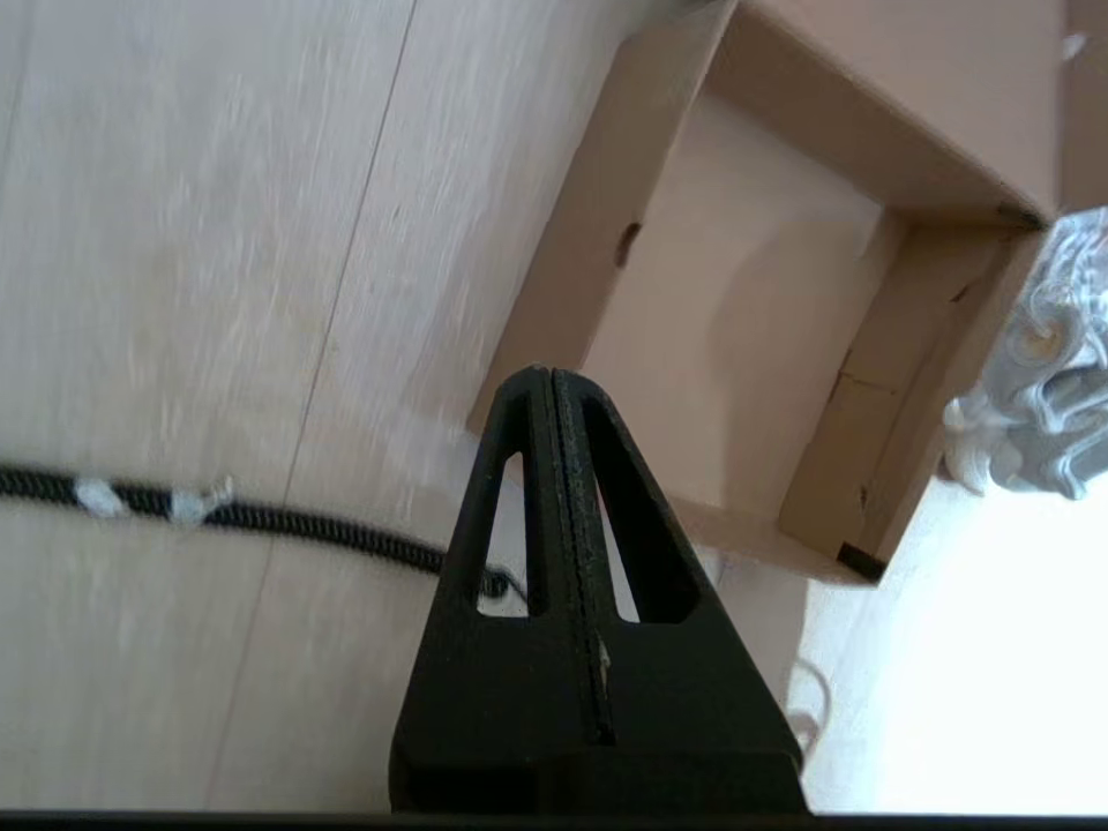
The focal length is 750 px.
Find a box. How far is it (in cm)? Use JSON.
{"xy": [820, 186], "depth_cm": 61.8}
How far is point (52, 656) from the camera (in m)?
0.53
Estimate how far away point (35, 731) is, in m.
0.54
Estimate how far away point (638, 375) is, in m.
0.61
